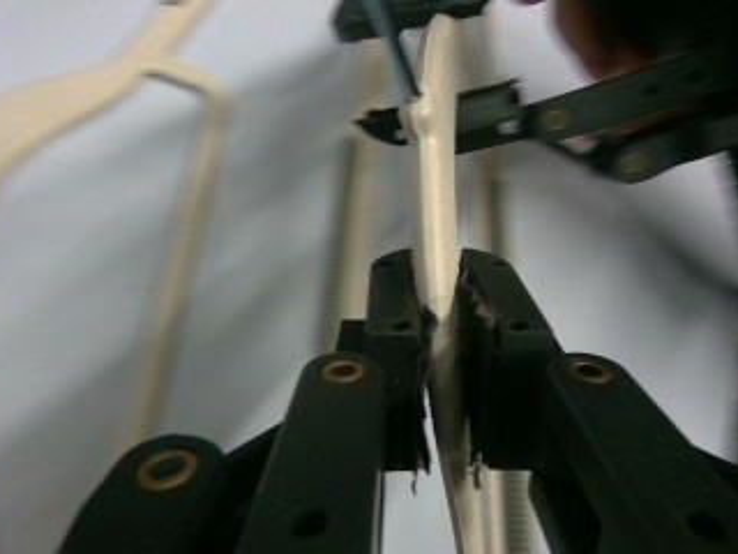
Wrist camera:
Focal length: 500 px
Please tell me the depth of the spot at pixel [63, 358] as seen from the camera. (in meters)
around 0.128 m
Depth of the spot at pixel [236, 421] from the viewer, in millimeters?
around 140 mm
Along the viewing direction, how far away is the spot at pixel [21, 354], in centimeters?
around 12.4 cm
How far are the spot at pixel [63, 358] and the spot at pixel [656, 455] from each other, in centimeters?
around 13.1 cm
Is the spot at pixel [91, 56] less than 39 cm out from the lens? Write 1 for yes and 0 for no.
1
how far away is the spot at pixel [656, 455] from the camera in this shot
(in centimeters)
around 5.0 cm
